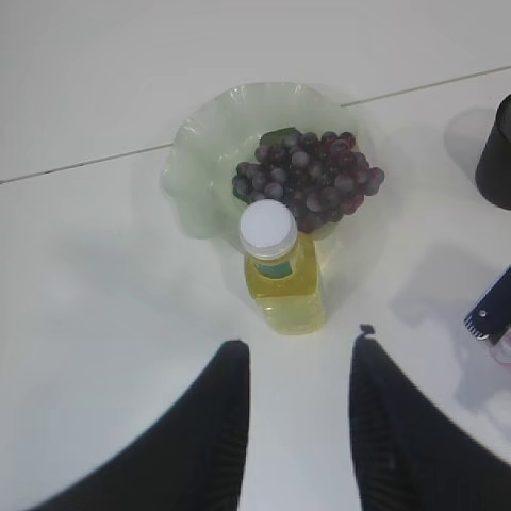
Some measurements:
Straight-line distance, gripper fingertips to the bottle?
Looks like 10.6 in.
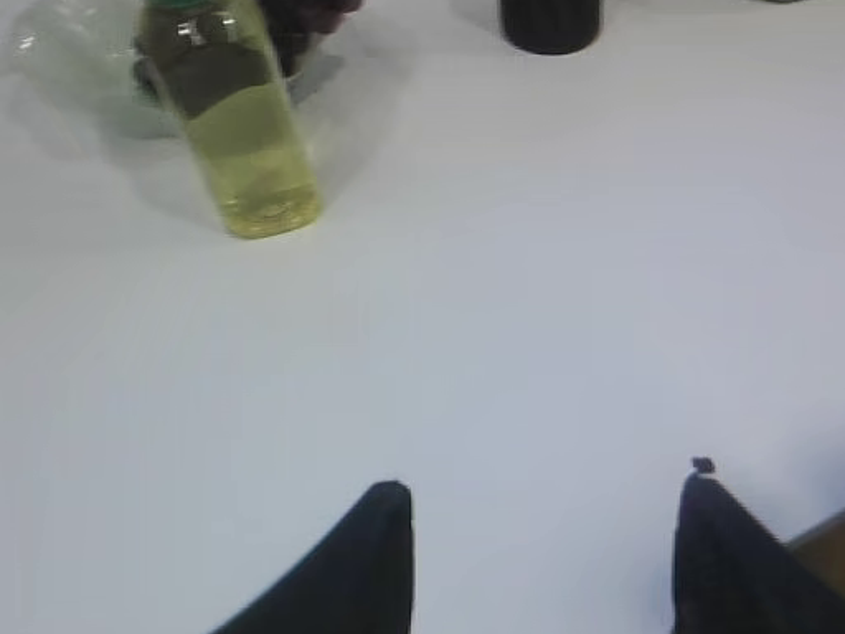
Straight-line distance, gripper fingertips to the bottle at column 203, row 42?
Looks like 14.4 in.
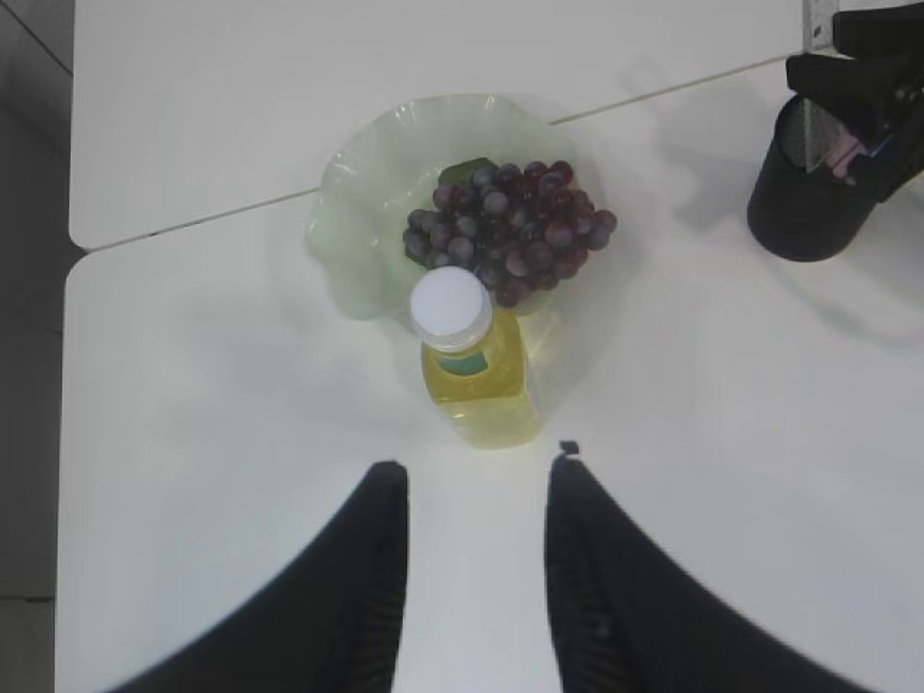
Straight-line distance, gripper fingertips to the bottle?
Looks like 10.0 in.
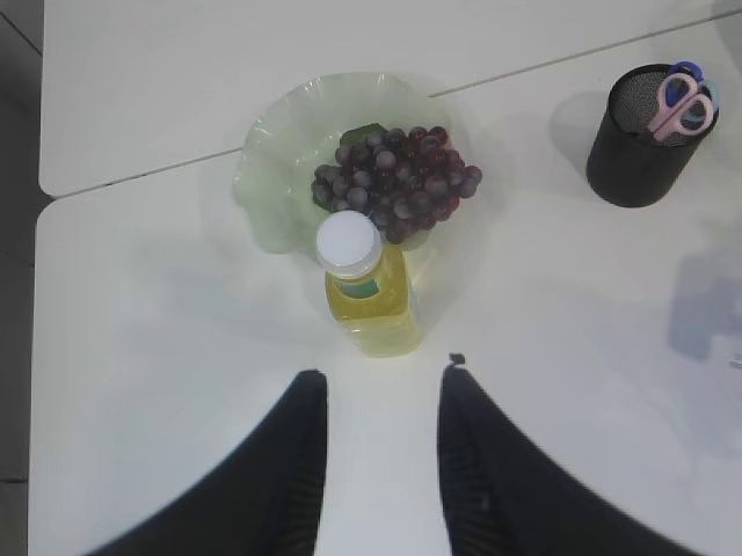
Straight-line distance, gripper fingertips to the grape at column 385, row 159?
Looks like 16.3 in.
